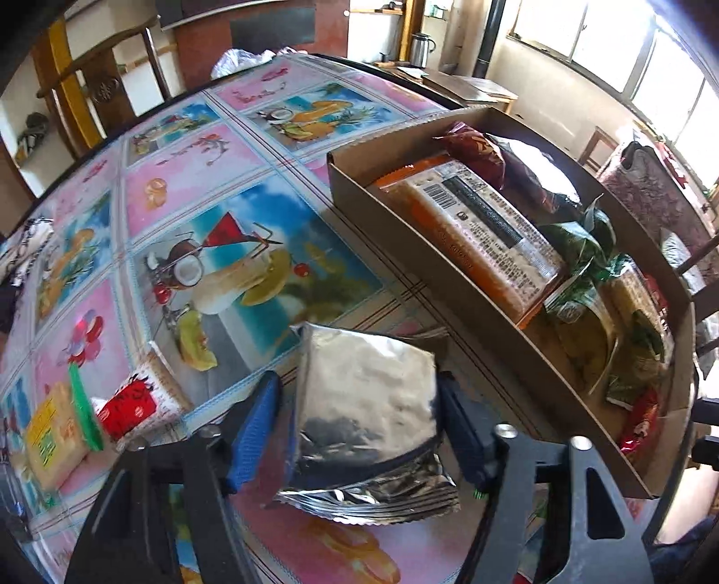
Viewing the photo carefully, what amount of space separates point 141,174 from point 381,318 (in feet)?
0.92

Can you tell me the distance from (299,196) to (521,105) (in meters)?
3.11

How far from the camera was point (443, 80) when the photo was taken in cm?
109.7

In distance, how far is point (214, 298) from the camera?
0.14 m

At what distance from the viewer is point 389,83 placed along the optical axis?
0.28 m

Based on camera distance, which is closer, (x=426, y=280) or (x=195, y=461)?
(x=195, y=461)

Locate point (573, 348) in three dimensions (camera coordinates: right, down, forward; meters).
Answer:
(0.129, 0.028, 0.128)

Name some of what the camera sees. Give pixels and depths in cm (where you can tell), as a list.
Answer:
- silver foil packet [366, 404]: 9.6 cm
- cardboard tray [450, 274]: 12.0 cm
- red-and-white packet [135, 400]: 9.5 cm
- yellow packet [54, 431]
- counter [202, 179]: 18.9 cm

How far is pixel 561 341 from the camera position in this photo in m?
0.13

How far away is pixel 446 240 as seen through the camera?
0.14 metres

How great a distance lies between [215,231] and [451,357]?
16.4 centimetres

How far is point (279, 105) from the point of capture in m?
0.25

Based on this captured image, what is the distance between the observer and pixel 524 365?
11.3 cm

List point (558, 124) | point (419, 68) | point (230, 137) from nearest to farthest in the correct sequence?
point (230, 137), point (419, 68), point (558, 124)

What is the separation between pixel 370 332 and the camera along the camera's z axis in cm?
13.9

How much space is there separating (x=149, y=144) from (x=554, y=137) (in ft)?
10.28

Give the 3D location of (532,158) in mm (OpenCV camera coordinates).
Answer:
(146, -121, 175)

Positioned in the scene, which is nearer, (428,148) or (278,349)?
(278,349)
